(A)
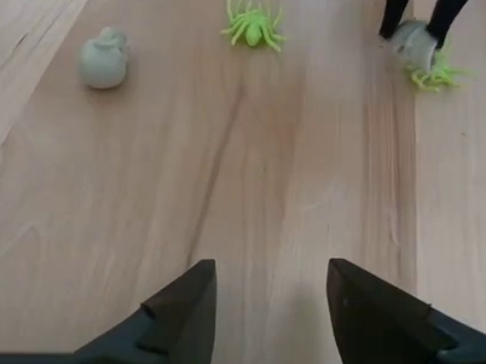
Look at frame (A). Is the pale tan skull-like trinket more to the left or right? left
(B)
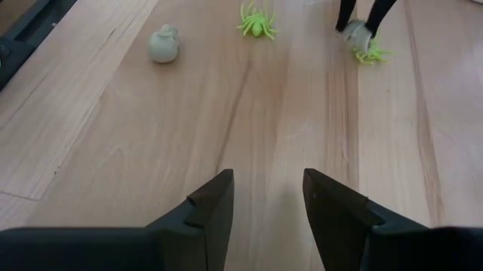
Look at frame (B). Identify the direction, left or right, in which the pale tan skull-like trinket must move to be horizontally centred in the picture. right
